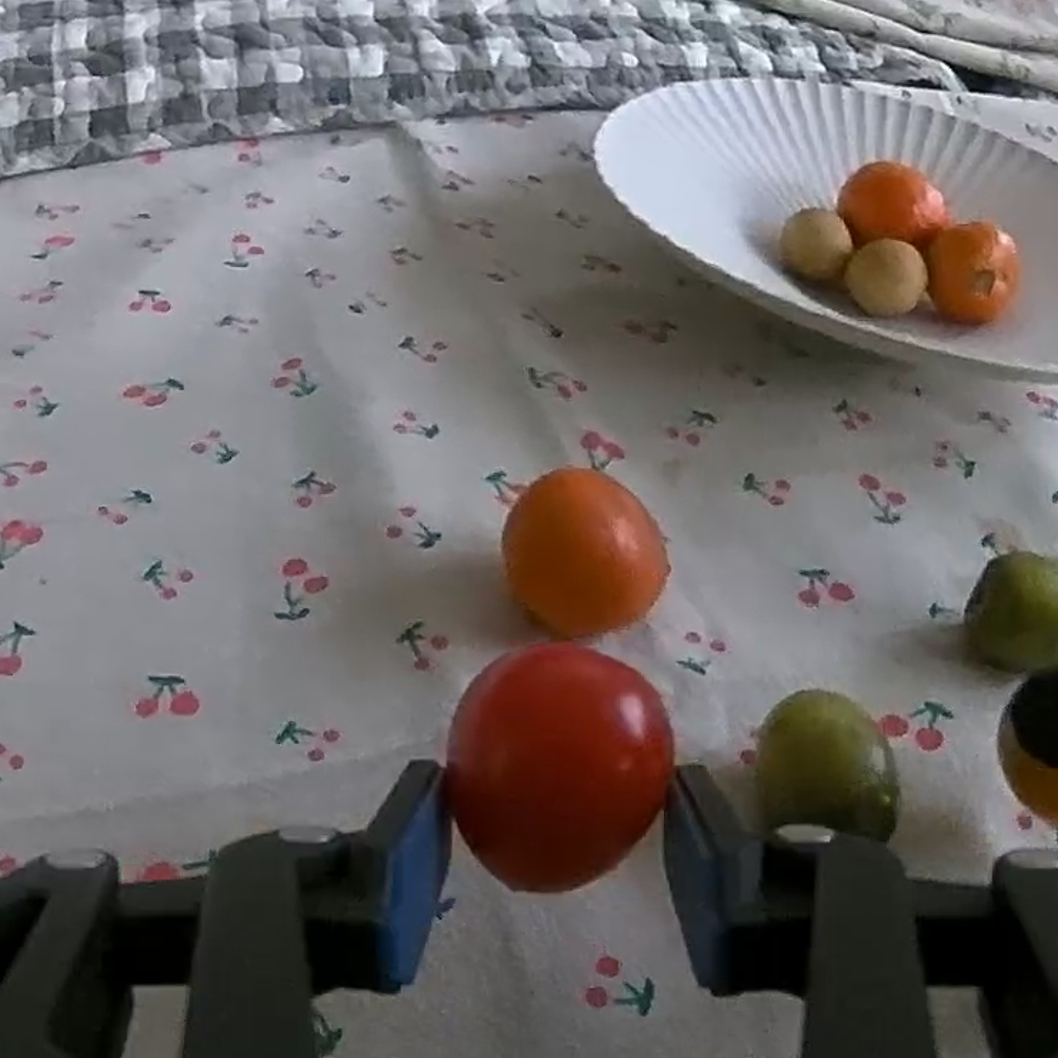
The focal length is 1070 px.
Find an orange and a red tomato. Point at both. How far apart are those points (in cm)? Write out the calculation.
Orange: at (584, 553), depth ≈ 21.8 cm
Red tomato: at (560, 747), depth ≈ 13.5 cm
Difference across the image ≈ 2.4 cm
Depth difference = 21.8 - 13.5 = 8.3 cm
Distance = sqrt(difference across the image^2 + depth difference^2) = sqrt(2.4^2 + 8.3^2) = 8.6 cm
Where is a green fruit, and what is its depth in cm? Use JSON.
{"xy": [823, 753], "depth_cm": 18.9}
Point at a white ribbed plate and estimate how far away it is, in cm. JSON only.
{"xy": [711, 160], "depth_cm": 37.7}
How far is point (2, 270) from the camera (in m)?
0.332
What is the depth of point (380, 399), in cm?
28.7
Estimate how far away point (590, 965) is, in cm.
17.6
